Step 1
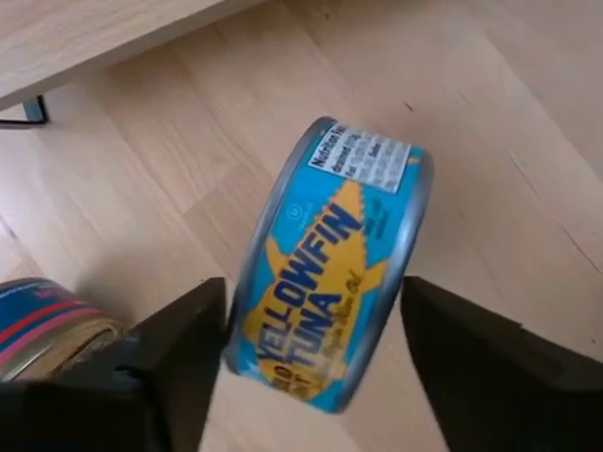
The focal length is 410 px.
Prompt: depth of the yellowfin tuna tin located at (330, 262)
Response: 89 mm

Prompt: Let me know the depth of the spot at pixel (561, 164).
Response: 146 mm

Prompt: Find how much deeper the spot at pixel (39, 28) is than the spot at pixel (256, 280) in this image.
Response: 46 mm

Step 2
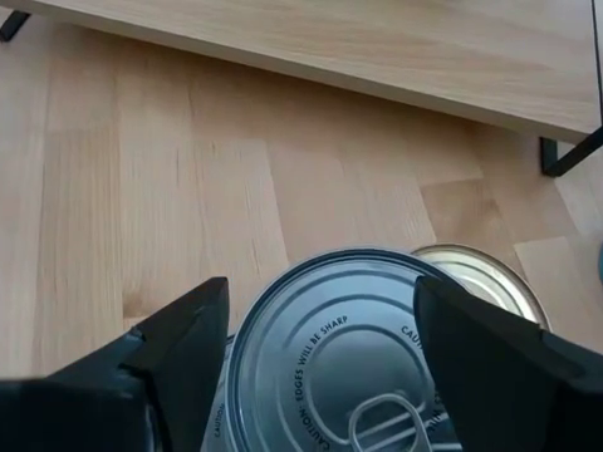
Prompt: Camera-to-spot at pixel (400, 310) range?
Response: 134 mm

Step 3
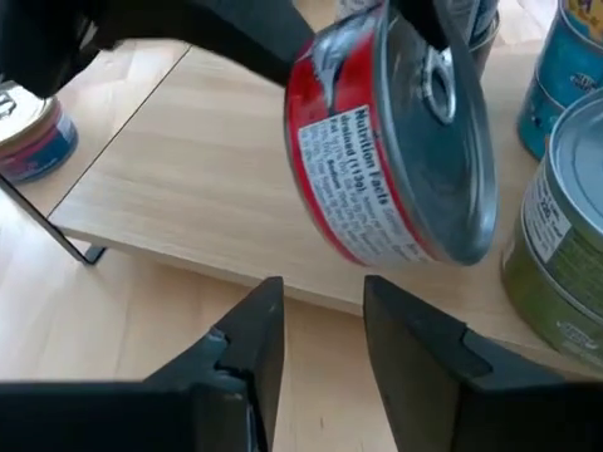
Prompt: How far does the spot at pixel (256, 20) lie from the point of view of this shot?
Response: 122 mm

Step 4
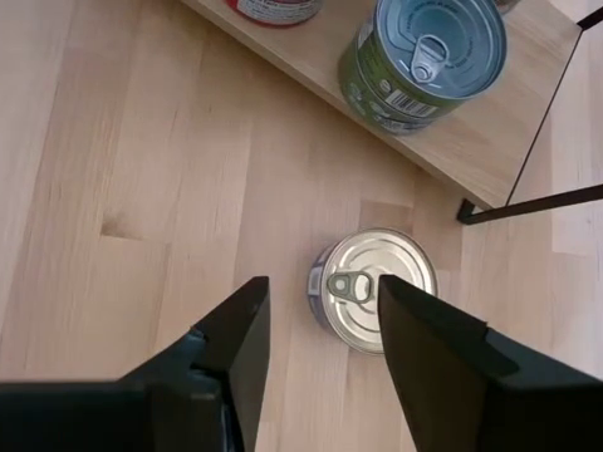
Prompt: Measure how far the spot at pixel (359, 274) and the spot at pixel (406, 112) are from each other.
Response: 108 mm

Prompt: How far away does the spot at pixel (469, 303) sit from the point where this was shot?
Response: 343 mm

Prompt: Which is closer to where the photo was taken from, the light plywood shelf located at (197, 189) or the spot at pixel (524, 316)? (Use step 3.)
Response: The spot at pixel (524, 316)

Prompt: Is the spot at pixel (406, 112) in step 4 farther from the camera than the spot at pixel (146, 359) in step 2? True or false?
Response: True

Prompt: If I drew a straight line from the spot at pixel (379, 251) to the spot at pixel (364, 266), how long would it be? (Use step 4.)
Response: 15 mm

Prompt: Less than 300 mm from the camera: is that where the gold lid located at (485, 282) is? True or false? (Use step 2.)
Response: True

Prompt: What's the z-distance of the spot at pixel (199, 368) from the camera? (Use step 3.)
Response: 60 mm

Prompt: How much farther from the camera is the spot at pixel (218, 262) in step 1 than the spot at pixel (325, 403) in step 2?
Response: 64 mm

